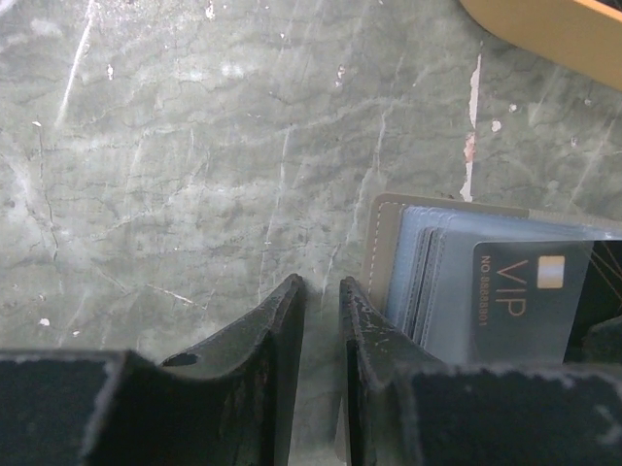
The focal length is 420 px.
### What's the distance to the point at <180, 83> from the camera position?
About 14.4 cm.

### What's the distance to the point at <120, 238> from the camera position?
About 15.0 cm.

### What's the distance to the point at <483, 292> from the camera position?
About 14.5 cm.

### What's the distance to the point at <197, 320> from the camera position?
About 15.4 cm.

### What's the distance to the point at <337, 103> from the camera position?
About 14.6 cm.

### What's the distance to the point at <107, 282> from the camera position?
About 15.2 cm.

